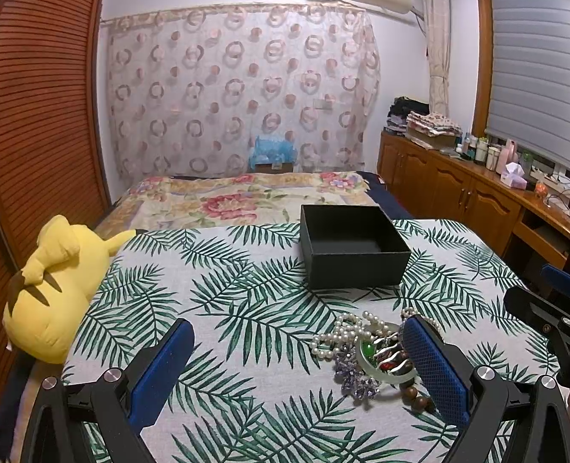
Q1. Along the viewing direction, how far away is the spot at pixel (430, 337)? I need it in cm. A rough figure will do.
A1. 8 cm.

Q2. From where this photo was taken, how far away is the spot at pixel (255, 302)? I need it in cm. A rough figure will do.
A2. It's 30 cm away.

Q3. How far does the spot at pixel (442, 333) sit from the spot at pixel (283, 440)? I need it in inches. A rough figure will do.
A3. Estimated: 9 in.

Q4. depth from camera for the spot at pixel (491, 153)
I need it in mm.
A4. Somewhere near 1254 mm.

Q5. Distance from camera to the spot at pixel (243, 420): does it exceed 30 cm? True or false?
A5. false

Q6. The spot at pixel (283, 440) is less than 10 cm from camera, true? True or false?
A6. false

